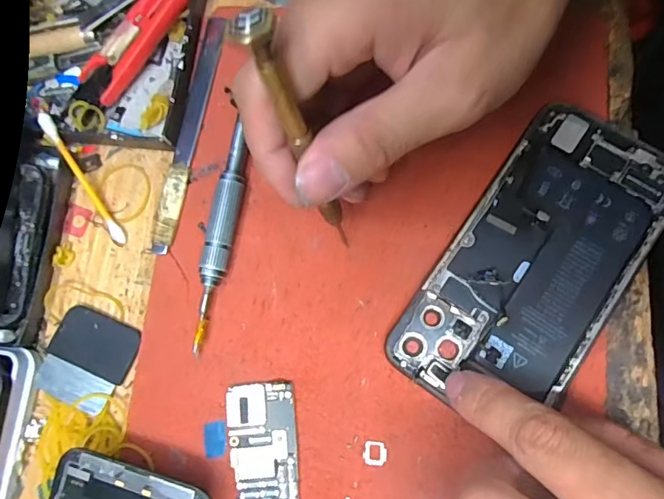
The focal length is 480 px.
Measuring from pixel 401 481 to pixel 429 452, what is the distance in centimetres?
1.6

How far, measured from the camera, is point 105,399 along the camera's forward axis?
8.68 inches

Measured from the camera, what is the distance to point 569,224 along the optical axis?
0.21 meters

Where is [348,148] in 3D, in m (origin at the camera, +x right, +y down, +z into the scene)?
(0.006, -0.034, 0.161)

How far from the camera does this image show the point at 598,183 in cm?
21.2

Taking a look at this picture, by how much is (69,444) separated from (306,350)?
4.48 inches

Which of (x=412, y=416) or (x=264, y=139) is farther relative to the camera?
(x=412, y=416)

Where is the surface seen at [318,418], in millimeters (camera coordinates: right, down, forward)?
(-6, 73, 209)

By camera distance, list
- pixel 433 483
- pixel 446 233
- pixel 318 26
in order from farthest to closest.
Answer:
pixel 446 233 > pixel 433 483 > pixel 318 26

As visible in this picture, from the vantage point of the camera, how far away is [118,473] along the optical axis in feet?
0.62

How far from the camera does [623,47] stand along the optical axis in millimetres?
236

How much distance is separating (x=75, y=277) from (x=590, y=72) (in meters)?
0.27

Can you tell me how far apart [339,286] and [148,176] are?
0.374 ft

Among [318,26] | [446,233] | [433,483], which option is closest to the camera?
[318,26]

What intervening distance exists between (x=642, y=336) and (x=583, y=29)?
15.0 centimetres

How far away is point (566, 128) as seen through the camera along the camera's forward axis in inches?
8.62

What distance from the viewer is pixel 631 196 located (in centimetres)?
20.9

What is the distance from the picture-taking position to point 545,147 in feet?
0.72

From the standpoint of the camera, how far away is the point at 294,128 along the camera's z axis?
0.522 ft

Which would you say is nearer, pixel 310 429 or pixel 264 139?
pixel 264 139

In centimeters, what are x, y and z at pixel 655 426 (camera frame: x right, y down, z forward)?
(13.3, 7.3, 19.8)

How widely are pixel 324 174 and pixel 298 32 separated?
0.04 m
